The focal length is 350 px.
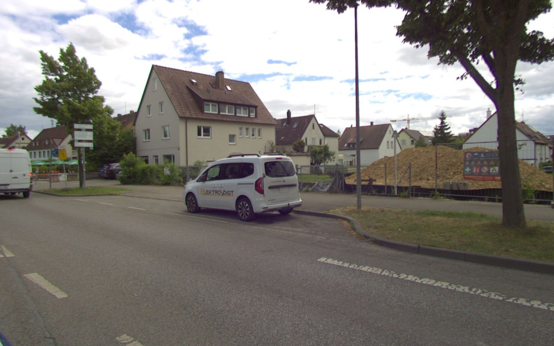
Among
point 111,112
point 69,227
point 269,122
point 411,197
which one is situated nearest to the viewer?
point 69,227

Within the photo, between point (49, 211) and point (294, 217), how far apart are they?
933 centimetres

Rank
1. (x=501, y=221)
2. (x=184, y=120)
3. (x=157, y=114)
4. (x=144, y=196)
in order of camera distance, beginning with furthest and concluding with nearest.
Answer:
(x=157, y=114) > (x=184, y=120) > (x=144, y=196) > (x=501, y=221)

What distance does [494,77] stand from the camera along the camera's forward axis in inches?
267

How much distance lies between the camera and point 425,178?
22.2m

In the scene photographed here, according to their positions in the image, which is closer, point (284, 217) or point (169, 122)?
point (284, 217)

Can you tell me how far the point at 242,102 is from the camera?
141 ft

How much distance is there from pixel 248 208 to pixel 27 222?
6.82 meters

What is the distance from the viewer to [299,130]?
5397cm

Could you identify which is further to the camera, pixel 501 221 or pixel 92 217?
pixel 92 217

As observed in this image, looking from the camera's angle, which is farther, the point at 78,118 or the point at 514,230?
the point at 78,118

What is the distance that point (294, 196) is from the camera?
10.1 meters

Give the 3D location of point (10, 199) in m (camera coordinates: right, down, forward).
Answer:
(-14.38, 1.39, 18.85)

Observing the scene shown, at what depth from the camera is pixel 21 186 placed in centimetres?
1819

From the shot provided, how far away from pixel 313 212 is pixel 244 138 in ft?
107

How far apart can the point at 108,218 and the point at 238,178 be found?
13.9ft

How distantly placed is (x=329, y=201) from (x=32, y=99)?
63.9 ft

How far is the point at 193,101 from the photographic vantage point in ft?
128

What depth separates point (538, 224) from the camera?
263 inches

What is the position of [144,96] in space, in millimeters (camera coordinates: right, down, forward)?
(-15716, -8776, 41249)

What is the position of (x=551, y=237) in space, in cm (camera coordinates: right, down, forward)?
(466, 107, 602)

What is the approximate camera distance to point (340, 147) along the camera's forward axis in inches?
2849

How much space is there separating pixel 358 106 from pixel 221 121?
3121cm
